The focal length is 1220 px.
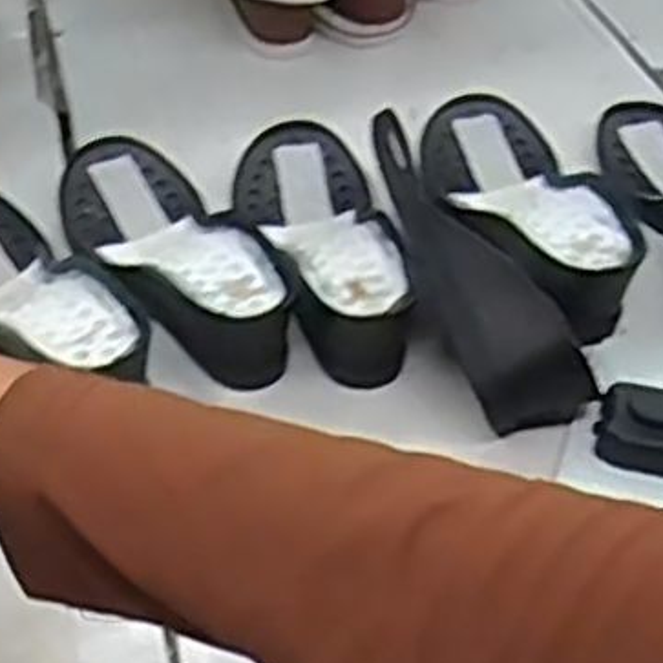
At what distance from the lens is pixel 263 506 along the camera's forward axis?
308 mm

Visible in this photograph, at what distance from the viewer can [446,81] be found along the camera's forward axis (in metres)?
0.956

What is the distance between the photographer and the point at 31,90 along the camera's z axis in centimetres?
92.9

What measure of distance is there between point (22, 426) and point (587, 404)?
1.315 feet

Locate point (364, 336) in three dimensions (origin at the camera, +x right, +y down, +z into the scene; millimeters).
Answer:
(18, 3, 687)

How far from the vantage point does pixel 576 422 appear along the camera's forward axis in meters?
0.659

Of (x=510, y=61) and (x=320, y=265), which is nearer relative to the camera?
(x=320, y=265)

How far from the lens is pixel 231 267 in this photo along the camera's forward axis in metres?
0.699

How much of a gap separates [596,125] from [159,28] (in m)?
0.360

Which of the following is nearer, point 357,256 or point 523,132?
point 357,256

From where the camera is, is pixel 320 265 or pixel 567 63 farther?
pixel 567 63

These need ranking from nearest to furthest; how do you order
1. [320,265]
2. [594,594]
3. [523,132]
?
1. [594,594]
2. [320,265]
3. [523,132]

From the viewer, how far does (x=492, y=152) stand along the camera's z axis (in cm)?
84.9

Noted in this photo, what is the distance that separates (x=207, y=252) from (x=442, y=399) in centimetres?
16.1

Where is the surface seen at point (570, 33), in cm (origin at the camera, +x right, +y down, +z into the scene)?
(19.3, -24.0, 101.0)

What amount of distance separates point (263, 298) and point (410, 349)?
96 mm

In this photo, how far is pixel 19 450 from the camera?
1.044 feet

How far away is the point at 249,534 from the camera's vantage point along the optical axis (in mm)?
306

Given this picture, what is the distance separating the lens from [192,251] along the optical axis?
0.716 m

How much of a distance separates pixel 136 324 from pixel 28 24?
45.3cm

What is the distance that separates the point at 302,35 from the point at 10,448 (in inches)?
27.59

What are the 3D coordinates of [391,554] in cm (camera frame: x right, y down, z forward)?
(1.5, 5.6, 30.3)

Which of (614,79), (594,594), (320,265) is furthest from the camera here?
(614,79)
